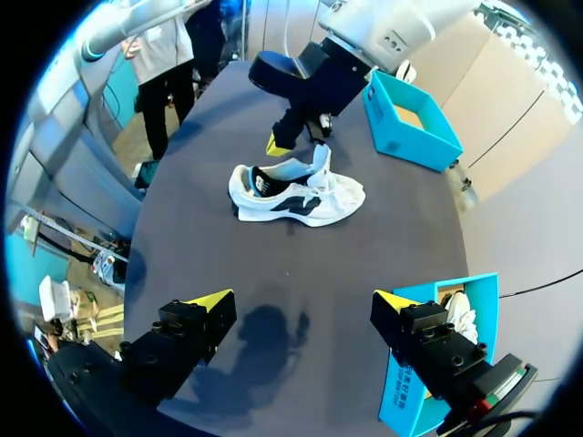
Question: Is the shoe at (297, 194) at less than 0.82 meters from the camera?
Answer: yes

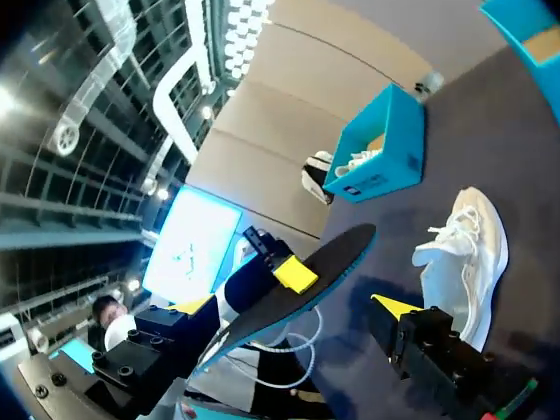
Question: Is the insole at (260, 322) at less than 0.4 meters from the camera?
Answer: yes

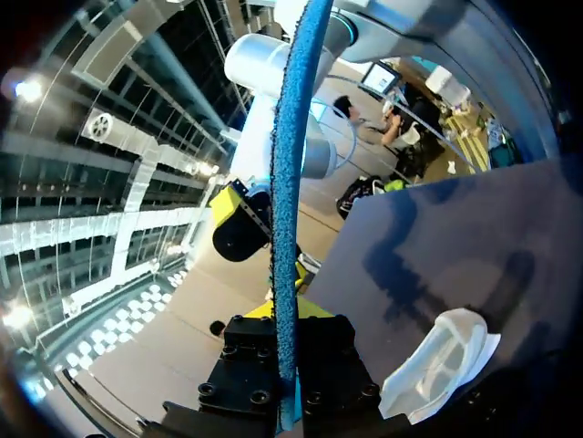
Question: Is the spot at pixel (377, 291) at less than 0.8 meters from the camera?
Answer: yes

